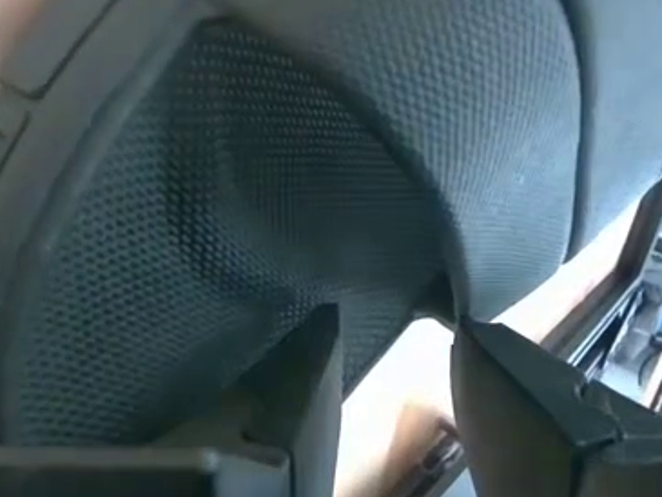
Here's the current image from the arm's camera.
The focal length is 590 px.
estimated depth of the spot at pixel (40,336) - 0.068 m
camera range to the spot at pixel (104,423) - 0.081 m
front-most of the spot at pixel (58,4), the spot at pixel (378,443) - the spot at pixel (58,4)
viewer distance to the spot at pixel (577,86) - 0.087 m
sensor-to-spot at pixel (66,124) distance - 0.062 m
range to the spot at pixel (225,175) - 0.077 m
